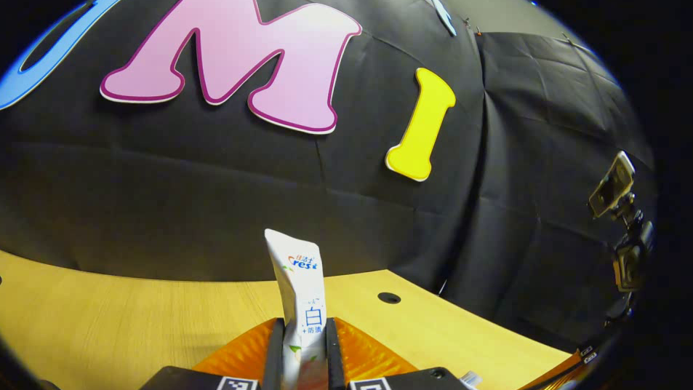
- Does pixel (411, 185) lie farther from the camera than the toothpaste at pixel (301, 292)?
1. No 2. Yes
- 2
